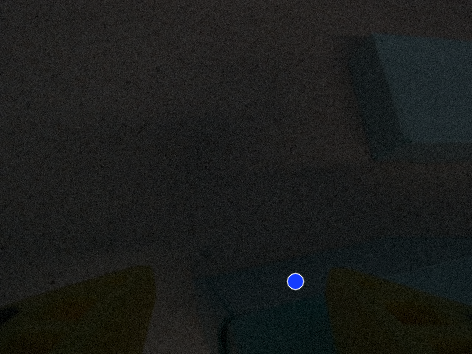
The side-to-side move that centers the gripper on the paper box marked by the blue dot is 2.7 centimetres right.
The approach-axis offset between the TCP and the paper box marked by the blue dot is 3.3 centimetres.
